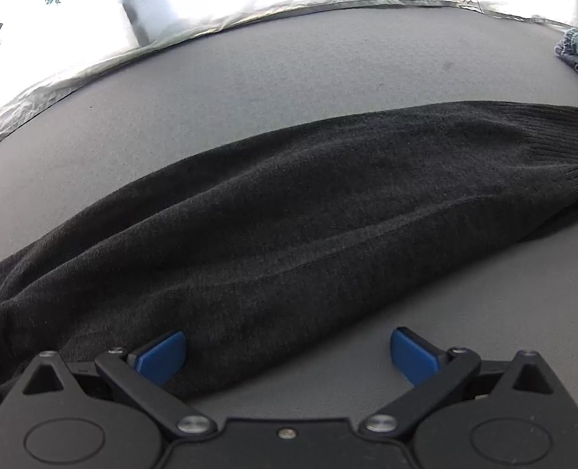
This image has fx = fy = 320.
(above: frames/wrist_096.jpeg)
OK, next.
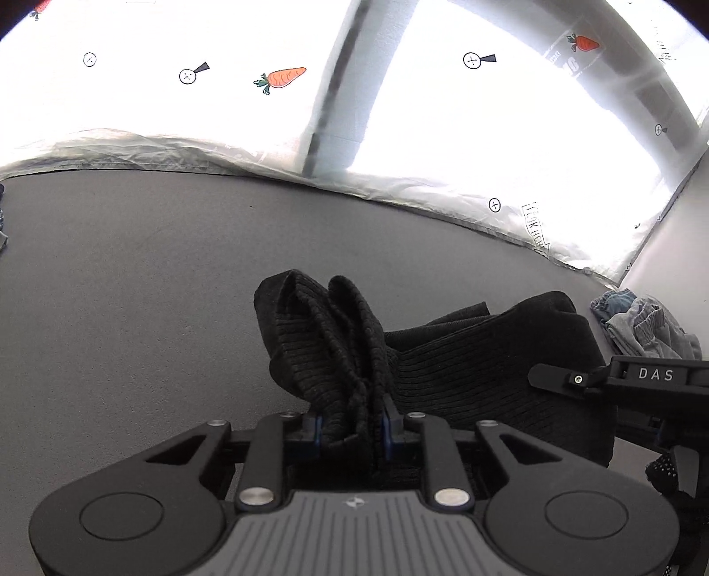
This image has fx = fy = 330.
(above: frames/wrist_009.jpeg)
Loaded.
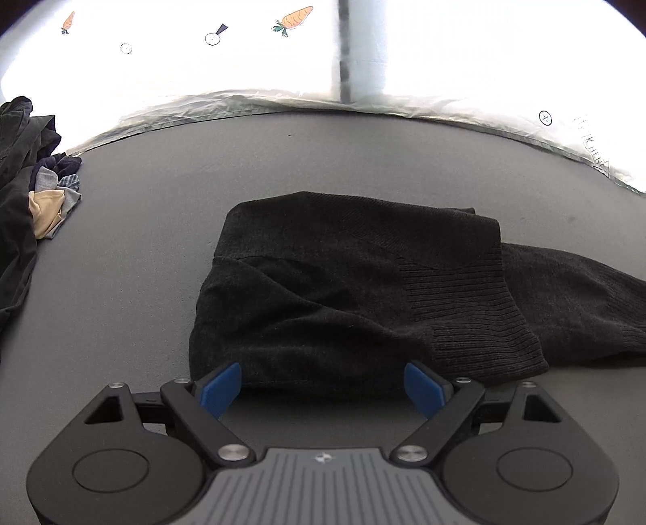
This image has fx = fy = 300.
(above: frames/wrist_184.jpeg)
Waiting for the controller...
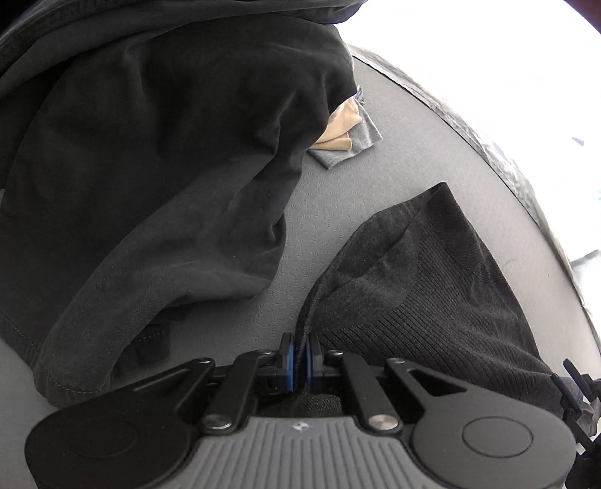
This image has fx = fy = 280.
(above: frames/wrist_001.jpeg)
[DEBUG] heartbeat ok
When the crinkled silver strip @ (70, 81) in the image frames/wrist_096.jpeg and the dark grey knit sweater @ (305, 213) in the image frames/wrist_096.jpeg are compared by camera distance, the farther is the crinkled silver strip.
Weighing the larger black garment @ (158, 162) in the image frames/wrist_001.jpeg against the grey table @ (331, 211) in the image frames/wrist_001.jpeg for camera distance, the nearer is the larger black garment.
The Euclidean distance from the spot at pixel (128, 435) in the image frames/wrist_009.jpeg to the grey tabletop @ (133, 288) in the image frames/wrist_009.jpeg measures 14.9 cm.
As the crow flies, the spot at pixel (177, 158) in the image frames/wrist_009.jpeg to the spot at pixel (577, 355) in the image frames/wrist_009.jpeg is 56.2 cm.
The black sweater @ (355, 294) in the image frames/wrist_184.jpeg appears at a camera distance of 20.8 cm.
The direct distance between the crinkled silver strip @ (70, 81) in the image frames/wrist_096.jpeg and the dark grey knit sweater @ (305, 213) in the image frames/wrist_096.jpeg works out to 43.1 cm.
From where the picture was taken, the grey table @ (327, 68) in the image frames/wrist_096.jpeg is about 28.0 cm away.
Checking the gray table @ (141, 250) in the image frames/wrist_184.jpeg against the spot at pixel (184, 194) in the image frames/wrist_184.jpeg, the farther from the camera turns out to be the spot at pixel (184, 194) in the image frames/wrist_184.jpeg.
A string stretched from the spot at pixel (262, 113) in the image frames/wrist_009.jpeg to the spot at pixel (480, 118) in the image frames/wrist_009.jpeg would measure 33.3 cm.
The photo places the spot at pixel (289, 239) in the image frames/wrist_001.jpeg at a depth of 22.0 cm.
